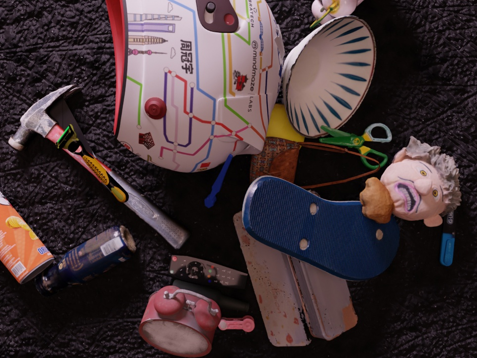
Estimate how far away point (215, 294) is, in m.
0.693
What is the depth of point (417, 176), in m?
0.613
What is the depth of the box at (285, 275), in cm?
70.0
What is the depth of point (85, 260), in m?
0.683
